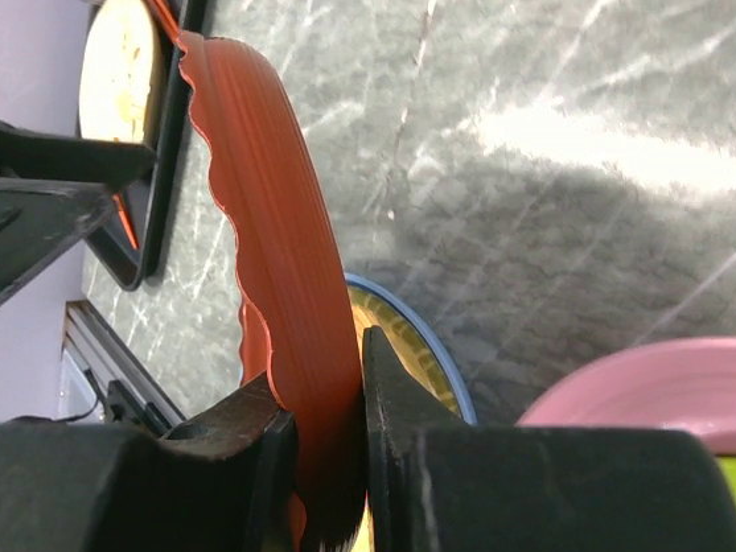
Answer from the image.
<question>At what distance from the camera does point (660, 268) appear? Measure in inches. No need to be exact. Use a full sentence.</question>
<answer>From the viewpoint of this photo, point (660, 268) is 8 inches away.</answer>
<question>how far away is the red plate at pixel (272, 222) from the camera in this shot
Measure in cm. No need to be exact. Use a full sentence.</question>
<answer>The camera is separated from the red plate at pixel (272, 222) by 10 centimeters.</answer>
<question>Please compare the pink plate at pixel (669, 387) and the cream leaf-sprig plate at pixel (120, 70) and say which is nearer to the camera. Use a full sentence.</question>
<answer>In the depth comparison of the pink plate at pixel (669, 387) and the cream leaf-sprig plate at pixel (120, 70), the closer one is the pink plate.</answer>
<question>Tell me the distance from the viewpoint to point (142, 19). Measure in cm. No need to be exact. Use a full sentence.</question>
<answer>Seen from the camera, point (142, 19) lies at a depth of 49 centimeters.</answer>
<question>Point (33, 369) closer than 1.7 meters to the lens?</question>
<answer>Yes.</answer>
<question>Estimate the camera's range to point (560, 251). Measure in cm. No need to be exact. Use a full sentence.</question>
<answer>Point (560, 251) lies at roughly 23 centimeters from the camera.</answer>
